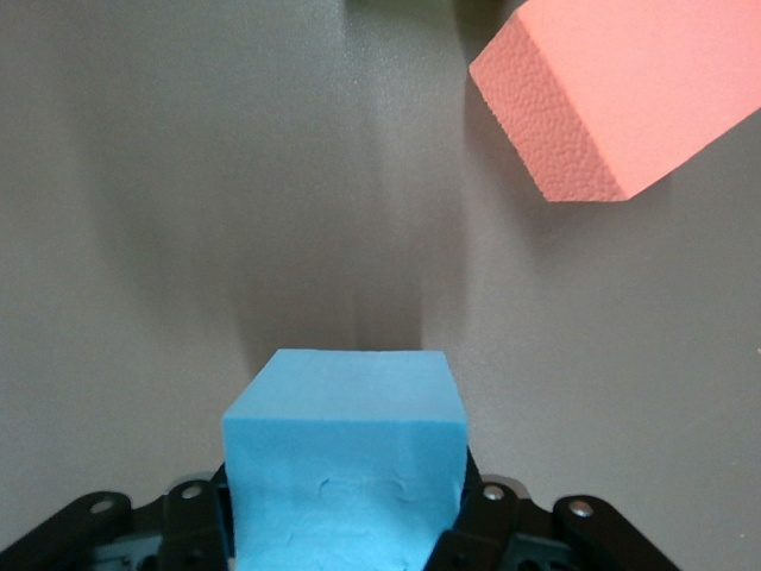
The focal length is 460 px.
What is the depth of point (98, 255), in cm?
18.2
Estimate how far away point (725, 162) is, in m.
0.186
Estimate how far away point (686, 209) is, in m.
0.188
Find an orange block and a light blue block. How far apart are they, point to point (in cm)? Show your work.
Orange block: at (607, 92), depth ≈ 12.2 cm
Light blue block: at (347, 440), depth ≈ 10.9 cm
Difference in the image plane ≈ 11.2 cm
Depth difference = 12.2 − 10.9 = 1.3 cm
Total distance = √(difference in the image plane² + depth difference²) = √(11.2² + 1.3²) = 11.3 cm
